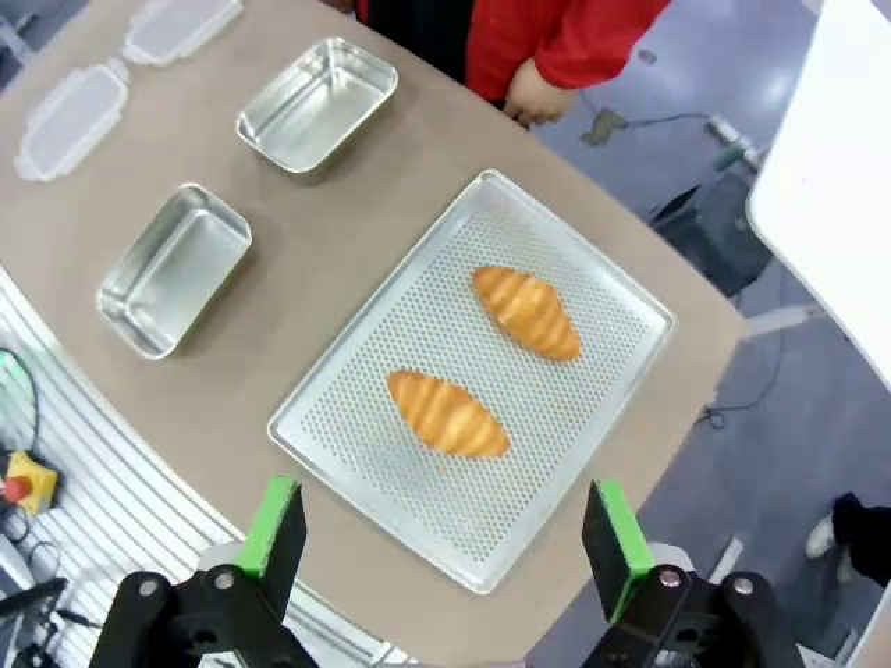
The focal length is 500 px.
If a camera held a short fixed distance away must tile images to capture a whole object, which of the golden croissant seen at (440, 411) or the perforated metal tray seen at (468, 514) would need fewer tiles?
A) the golden croissant B) the perforated metal tray
A
If the golden croissant seen at (440, 411) were used as a stand-in for the size of the perforated metal tray seen at (468, 514), would that underestimate or overestimate the size of the perforated metal tray seen at (468, 514)?
A) underestimate B) overestimate
A
